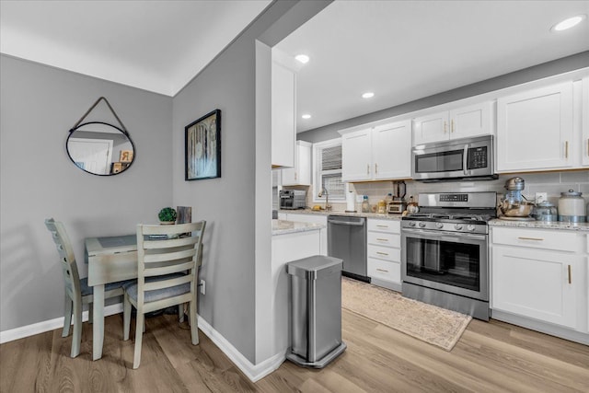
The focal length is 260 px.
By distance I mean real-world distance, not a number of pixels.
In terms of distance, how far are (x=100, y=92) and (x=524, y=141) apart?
4.15 m

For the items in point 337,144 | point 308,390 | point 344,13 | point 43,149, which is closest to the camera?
point 308,390

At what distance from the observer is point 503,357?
1.95 metres

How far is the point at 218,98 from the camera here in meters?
2.12

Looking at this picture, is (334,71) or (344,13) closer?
(344,13)

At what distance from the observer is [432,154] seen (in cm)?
322

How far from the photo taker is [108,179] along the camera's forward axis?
2.62 metres

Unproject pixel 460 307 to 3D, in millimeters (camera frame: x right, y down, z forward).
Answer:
(1695, 1136, 2697)

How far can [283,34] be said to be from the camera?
1646 millimetres

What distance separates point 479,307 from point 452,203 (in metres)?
1.19

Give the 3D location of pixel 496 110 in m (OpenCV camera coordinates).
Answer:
(2.10, -0.89, 2.74)

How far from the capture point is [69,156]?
95.3 inches

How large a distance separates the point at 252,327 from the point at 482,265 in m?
2.27

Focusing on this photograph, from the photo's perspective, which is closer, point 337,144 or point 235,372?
point 235,372

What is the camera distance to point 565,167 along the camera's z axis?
2365 mm

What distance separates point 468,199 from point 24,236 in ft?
14.5

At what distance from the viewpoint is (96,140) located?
255 centimetres

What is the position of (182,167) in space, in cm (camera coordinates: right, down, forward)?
(-117, -30, 278)

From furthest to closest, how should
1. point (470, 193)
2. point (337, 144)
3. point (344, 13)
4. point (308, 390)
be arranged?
1. point (337, 144)
2. point (470, 193)
3. point (344, 13)
4. point (308, 390)

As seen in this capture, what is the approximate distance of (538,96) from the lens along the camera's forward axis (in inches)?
97.4

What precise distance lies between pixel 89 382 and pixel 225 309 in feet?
2.91

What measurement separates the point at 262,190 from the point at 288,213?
2988mm

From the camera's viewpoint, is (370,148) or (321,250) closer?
(321,250)
